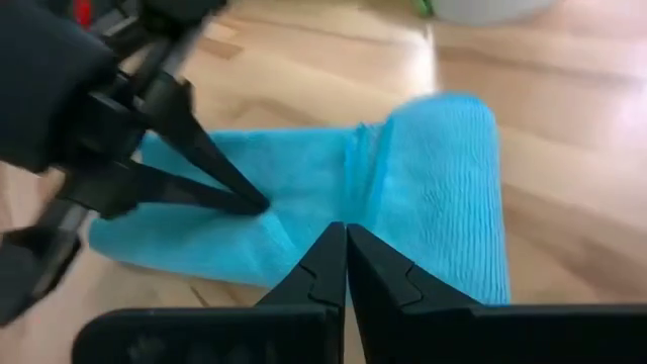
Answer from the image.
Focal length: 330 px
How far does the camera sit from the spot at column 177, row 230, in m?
0.194
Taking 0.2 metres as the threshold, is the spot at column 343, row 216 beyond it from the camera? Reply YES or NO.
NO
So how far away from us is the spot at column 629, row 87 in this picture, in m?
0.167
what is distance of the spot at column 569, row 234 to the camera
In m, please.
0.133
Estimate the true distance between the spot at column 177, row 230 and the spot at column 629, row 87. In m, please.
0.257
